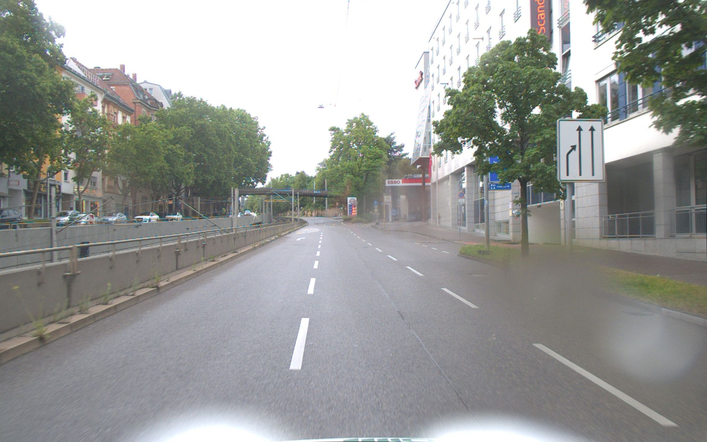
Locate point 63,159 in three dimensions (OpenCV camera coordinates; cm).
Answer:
(-3151, -585, 6332)

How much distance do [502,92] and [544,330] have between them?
13.0m

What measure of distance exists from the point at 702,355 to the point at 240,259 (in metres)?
16.0

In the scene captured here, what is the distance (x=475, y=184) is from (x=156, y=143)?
4557 centimetres

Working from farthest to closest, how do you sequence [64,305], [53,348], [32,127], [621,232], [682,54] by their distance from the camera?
[32,127]
[621,232]
[682,54]
[64,305]
[53,348]

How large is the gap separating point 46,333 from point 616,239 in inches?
898

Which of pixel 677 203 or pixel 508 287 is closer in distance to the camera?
pixel 508 287

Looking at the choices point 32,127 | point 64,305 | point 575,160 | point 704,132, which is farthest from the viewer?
point 32,127

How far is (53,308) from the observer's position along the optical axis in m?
8.31

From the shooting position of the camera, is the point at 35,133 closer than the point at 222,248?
No

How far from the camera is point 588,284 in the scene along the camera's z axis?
1300 cm

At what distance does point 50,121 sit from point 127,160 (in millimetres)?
33475

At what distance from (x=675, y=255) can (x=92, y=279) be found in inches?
706

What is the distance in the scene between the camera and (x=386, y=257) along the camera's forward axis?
73.8 ft

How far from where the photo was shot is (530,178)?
2080cm

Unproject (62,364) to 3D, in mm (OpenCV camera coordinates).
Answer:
(-3016, 1422, 6051)

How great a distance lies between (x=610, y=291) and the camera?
1203 centimetres

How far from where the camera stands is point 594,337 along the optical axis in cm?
779

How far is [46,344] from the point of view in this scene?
22.6 feet

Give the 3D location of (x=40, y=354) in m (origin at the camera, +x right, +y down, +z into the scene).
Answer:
(-3.44, 1.42, 6.43)

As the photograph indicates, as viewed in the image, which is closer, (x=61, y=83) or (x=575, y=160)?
(x=575, y=160)

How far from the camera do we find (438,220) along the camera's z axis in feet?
213

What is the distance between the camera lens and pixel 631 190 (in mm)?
27662
